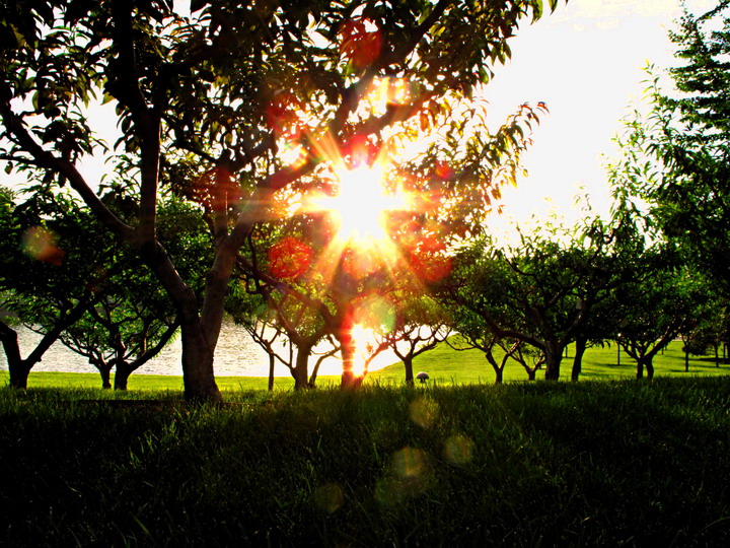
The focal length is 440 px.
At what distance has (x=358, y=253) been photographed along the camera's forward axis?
9.40 meters

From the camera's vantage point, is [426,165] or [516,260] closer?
[426,165]

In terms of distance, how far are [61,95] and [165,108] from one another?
4.43ft

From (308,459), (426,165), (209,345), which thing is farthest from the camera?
(426,165)

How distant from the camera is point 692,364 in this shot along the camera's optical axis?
2272 inches

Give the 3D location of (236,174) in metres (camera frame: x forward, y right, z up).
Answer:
(4.91, -1.42, 1.11)

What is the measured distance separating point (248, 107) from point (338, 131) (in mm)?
1284

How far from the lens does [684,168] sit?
10.2m

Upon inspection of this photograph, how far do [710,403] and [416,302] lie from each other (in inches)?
518

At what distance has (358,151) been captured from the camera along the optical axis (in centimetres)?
568

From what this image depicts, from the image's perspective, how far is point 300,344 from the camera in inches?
556

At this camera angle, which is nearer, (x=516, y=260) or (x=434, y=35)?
(x=434, y=35)

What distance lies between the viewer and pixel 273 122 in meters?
4.08

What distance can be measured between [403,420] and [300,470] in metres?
1.22

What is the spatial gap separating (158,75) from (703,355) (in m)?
91.0

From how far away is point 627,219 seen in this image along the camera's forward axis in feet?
39.5

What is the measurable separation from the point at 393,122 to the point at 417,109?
34cm

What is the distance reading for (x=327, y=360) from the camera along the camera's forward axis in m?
76.3

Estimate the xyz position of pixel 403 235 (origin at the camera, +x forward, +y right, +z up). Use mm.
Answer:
(8383, 718, 718)

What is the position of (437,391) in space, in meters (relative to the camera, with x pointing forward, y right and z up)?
(5.36, 0.88, -1.41)

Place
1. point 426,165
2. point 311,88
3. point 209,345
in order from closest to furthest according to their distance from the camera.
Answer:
point 311,88 → point 209,345 → point 426,165

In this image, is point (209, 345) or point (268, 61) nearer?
point (268, 61)

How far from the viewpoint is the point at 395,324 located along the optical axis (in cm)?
2573
